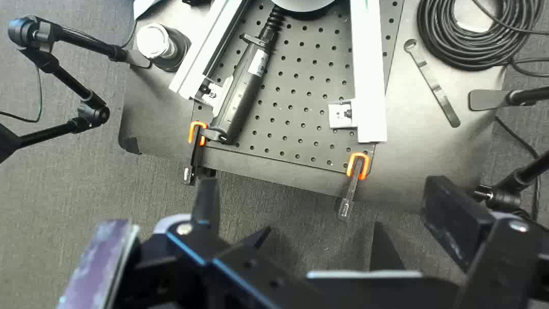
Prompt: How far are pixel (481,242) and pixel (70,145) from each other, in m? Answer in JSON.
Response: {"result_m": 1.671}

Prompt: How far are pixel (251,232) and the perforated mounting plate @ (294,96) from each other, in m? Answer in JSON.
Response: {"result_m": 0.881}

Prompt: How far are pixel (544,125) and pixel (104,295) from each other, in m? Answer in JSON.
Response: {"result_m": 1.416}

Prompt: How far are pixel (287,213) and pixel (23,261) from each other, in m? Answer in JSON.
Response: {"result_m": 1.204}

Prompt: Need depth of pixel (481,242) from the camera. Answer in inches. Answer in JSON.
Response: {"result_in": 5.2}

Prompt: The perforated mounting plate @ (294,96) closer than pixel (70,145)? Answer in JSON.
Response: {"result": true}

